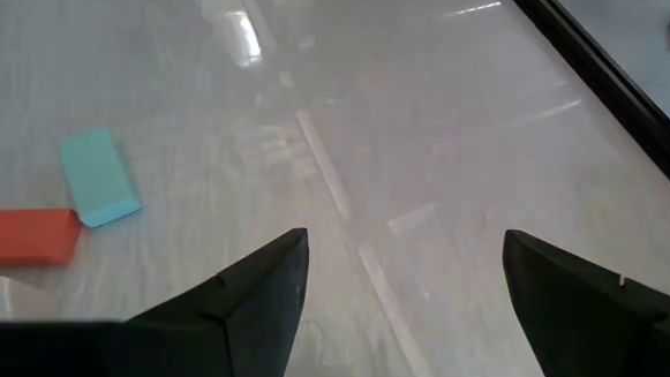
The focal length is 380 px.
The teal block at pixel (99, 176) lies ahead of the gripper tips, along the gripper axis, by 12 centimeters.
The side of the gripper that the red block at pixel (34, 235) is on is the left.
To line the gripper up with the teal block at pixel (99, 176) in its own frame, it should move 18 centimeters left and 2 centimeters down.
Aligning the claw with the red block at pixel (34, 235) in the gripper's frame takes 20 centimeters left and 4 centimeters down.
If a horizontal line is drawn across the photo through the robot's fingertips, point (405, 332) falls below it.
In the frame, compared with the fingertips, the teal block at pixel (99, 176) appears higher.
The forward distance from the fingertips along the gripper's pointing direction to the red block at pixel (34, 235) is 9 centimeters.
